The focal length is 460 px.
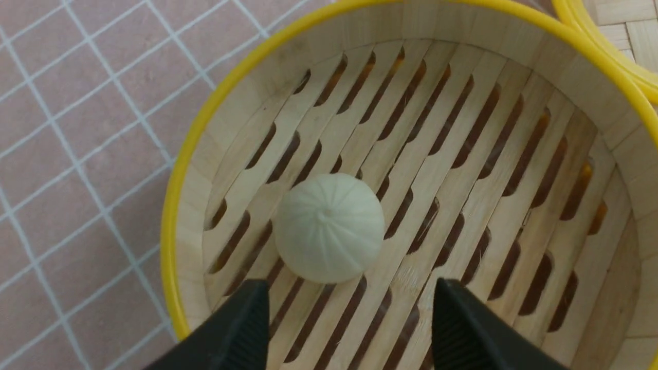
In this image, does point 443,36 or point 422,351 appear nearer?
point 422,351

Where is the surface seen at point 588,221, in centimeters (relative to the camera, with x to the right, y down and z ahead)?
(12.3, 1.5, 22.5)

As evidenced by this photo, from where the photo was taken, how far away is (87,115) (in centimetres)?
30.5

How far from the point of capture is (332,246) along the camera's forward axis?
20.0 cm

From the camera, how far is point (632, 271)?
0.688 feet

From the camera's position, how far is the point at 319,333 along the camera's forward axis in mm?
221

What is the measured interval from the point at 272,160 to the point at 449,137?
0.316 ft

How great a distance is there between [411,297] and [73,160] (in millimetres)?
225

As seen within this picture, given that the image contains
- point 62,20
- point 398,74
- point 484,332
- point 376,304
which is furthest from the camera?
point 62,20

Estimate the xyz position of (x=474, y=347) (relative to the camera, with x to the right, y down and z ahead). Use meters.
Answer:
(0.026, 0.029, 0.086)

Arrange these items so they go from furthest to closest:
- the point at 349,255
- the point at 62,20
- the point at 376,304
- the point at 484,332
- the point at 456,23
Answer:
the point at 62,20 → the point at 456,23 → the point at 376,304 → the point at 349,255 → the point at 484,332

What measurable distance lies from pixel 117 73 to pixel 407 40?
19.3cm

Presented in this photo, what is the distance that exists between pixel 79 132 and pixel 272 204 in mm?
149

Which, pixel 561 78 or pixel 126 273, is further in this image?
pixel 126 273

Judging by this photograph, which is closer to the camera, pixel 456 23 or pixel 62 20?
pixel 456 23

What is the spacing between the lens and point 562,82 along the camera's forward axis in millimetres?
235

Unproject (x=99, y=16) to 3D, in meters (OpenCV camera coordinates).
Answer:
(-0.164, -0.123, 0.330)

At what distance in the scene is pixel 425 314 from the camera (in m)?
0.219

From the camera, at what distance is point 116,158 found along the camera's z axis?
292mm

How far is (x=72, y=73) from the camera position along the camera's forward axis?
12.47 inches

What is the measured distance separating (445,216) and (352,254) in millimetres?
59

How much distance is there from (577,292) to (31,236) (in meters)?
0.302

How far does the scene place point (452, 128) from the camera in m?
0.250
